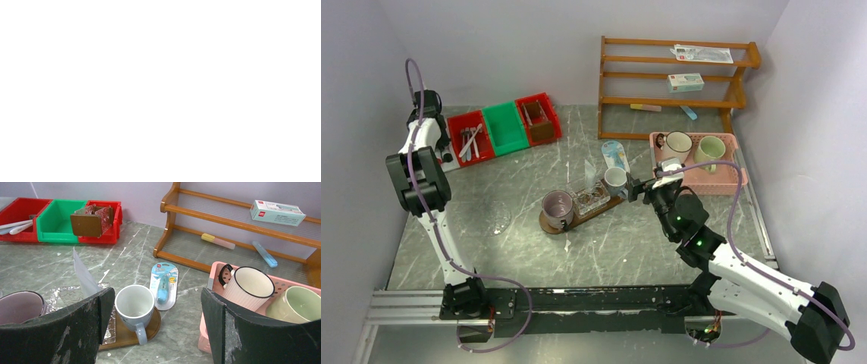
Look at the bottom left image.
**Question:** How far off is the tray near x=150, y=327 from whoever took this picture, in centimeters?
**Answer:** 34.4 cm

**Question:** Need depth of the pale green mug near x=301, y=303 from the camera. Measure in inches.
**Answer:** 14.7 in

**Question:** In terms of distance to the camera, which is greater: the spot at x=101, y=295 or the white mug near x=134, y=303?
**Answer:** The white mug near x=134, y=303

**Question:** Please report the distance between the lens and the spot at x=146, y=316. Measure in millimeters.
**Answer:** 282 mm

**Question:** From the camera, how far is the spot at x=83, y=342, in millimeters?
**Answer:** 94 mm

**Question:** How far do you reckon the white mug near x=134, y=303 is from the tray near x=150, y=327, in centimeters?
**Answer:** 6.4 cm

